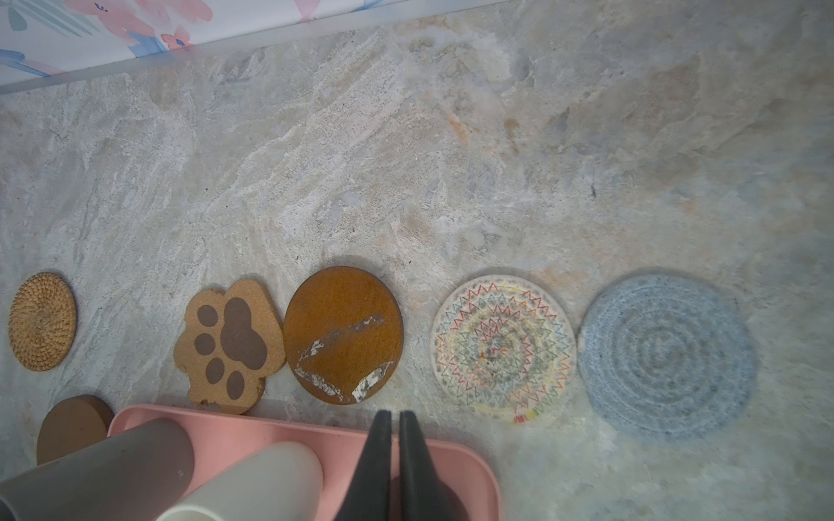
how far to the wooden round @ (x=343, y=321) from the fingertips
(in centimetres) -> 17.0
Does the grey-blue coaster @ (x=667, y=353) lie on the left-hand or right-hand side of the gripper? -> right
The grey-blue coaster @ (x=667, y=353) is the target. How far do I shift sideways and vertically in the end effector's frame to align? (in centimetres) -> 19.0 right, 6.0 down
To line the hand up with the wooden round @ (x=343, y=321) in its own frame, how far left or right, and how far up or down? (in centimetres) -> 5.1 left, 7.2 down
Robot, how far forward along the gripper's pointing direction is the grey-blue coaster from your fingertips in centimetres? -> 9.7
